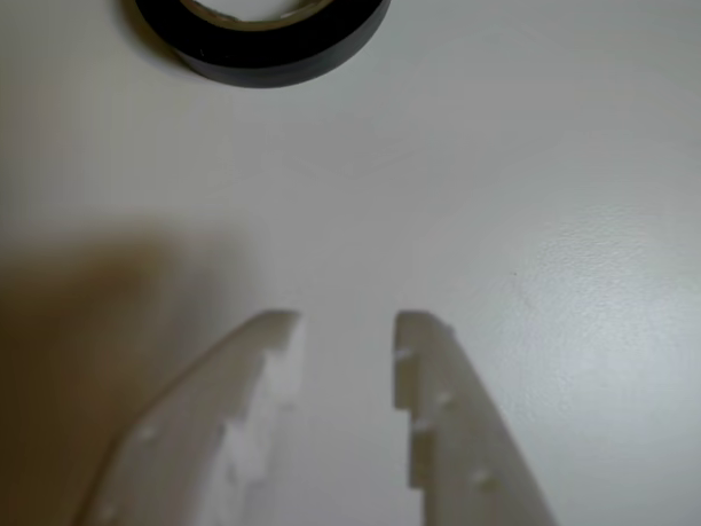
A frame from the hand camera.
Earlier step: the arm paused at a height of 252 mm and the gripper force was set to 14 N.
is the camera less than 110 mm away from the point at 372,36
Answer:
No
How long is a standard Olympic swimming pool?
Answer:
50 metres
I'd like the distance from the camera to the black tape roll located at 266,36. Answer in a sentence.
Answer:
The scene depth at the black tape roll located at 266,36 is 143 mm.
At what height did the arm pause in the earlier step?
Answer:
252 mm
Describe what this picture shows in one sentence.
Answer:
Two blurry gripper fingers reach over a pale, smooth surface with a black roll of tape at the top edge and a blurred brown shape on the left.
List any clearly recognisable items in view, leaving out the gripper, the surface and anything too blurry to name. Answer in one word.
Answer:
Tape
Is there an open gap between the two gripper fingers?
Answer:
Yes, there is an open gap between them.
